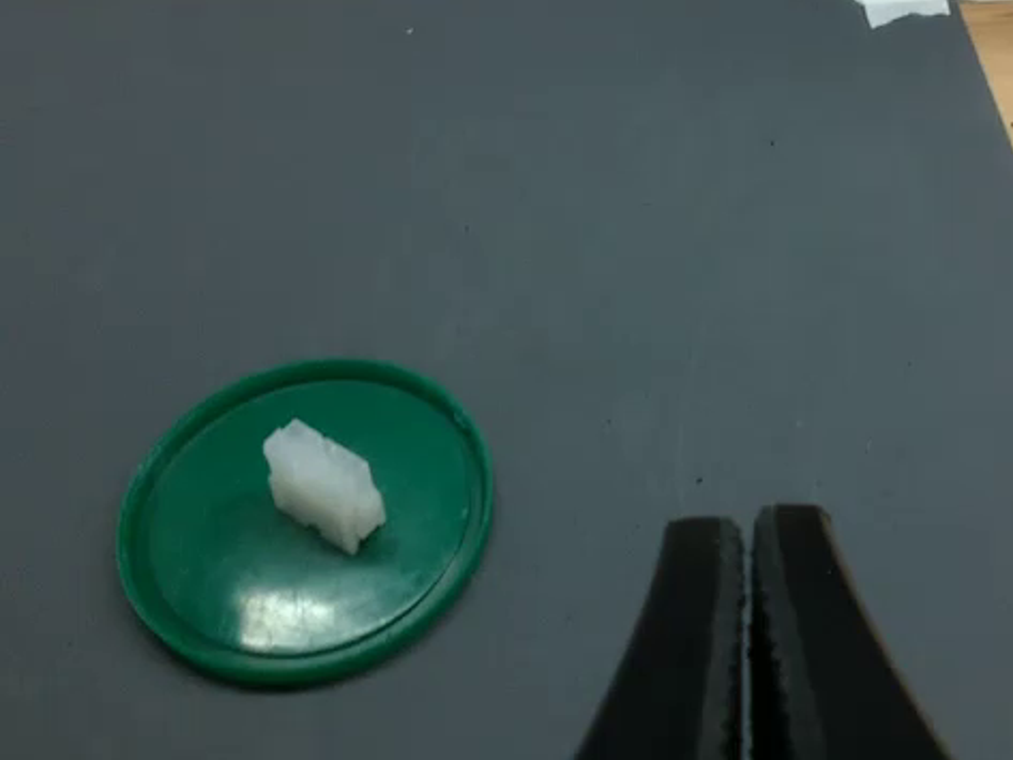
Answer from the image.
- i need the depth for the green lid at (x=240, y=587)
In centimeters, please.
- 29.8 centimeters
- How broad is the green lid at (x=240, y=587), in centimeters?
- 8.5 centimeters
